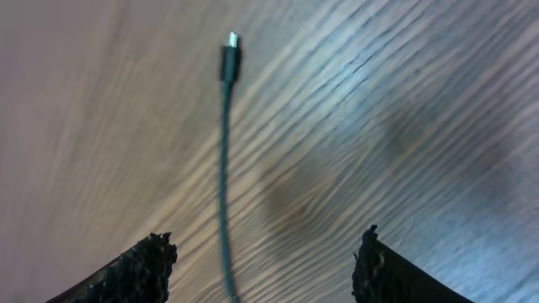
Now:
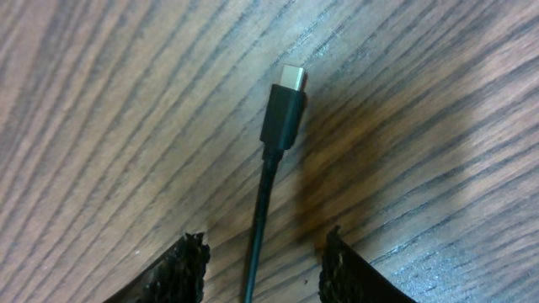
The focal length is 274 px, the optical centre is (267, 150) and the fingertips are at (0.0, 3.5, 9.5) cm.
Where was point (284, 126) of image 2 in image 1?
[227, 67]
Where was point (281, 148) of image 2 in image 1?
[229, 80]
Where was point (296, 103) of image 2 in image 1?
[233, 54]
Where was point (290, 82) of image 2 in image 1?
[228, 42]
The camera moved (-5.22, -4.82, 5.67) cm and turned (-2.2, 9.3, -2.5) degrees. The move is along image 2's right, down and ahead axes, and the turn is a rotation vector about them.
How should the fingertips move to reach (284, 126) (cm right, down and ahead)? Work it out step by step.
In image 1: (227, 67)
Lens distortion: small
With the camera's turn undone = (227, 67) rotated by (2.2, -9.3, 2.5) degrees = (183, 49)
Disparity in x = 183 - 284 = -101 px
Pixels from centre = 183 - 267 = -84 px
Depth = (focal length * move right - pixels from centre * move ahead) / disparity = (274 * (-5.22) - (-84) * 5.67) / (-101) = (-1430.28 - (-476.28)) / (-101) = -954 / (-101) = 9.4 cm
Right of the camera = (x - centre x) * depth / focal length = (284 - 267) * 9.4 / 274 = 0.6 cm
Down from the camera = (y - centre y) * depth / focal length = (126 - 150) * 9.4 / 274 = -0.8 cm
From the fingertips = (right, down, depth) - fingertips = (0.6, -0.8, 9.4) - (0.0, 3.5, 9.5) = (0.6, -4.3, -0.1) cm
Would the fingertips close on that exact spot? no
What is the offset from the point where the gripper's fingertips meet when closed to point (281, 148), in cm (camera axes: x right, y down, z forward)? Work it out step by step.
In image 1: (229, 80)
Lens distortion: small
With the camera's turn undone = (229, 80) rotated by (2.2, -9.3, 2.5) degrees = (185, 63)
Disparity in x = 185 - 281 = -96 px
Pixels from centre = 185 - 267 = -82 px
Depth = (focal length * move right - pixels from centre * move ahead) / disparity = (274 * (-5.22) - (-82) * 5.67) / (-96) = (-1430.28 - (-464.94)) / (-96) = -965.34 / (-96) = 10.1 cm
Right of the camera = (x - centre x) * depth / focal length = (281 - 267) * 10.1 / 274 = 0.5 cm
Down from the camera = (y - centre y) * depth / focal length = (148 - 150) * 10.1 / 274 = -0.1 cm
From the fingertips = (right, down, depth) - fingertips = (0.5, -0.1, 10.1) - (0.0, 3.5, 9.5) = (0.5, -3.6, 0.6) cm
Would the fingertips close on that exact spot? no
